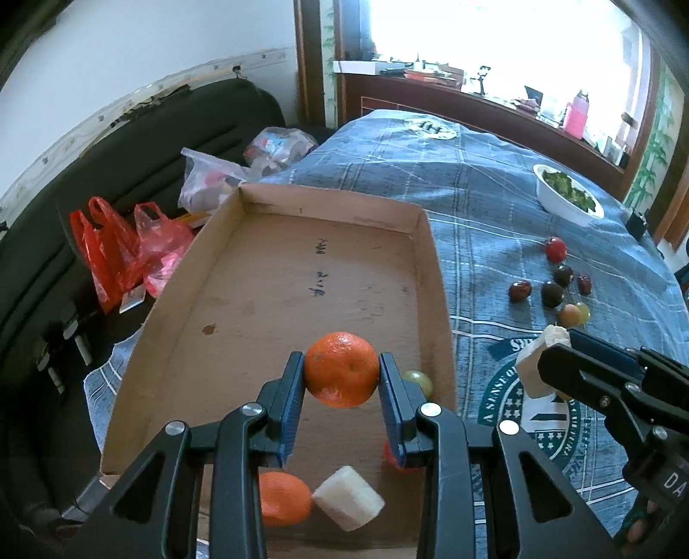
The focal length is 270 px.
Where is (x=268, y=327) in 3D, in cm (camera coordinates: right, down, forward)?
(-5.7, 2.8, 19.9)

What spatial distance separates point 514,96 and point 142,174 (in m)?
1.41

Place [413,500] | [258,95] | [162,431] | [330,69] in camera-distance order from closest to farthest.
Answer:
[162,431], [413,500], [258,95], [330,69]

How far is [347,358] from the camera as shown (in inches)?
4.10

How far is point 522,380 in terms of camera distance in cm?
10.4

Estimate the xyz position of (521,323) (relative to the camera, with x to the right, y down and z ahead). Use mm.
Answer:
(172, 31, 212)

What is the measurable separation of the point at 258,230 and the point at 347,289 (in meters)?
0.12

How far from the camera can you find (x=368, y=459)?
14.5cm

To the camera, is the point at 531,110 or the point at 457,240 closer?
the point at 457,240

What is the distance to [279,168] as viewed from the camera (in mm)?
826

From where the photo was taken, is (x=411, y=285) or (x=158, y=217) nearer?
(x=411, y=285)

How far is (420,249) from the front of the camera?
0.825 ft

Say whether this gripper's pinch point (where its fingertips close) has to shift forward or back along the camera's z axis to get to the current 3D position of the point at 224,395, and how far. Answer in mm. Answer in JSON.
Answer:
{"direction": "forward", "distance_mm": 32}

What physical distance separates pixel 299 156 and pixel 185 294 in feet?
2.63

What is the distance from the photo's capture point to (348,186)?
0.34 m

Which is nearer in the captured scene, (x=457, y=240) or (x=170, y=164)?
(x=457, y=240)

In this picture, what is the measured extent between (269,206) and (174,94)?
3.475 feet

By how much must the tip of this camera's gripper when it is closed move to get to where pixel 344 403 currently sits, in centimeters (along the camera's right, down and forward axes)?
(0.1, 1.1, -2.8)

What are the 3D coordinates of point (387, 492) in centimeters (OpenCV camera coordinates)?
(2.9, 12.7, 13.0)

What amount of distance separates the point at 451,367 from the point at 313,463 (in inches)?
4.22

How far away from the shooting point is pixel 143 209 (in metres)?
0.56

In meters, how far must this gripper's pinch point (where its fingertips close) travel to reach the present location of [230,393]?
0.09

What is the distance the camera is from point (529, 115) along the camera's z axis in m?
0.55

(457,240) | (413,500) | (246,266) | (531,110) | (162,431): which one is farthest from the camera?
(531,110)

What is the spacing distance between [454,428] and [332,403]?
0.172 feet

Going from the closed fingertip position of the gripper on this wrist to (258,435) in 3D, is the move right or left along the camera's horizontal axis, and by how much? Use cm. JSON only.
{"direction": "left", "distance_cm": 2.6}

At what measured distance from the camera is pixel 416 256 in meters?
0.26
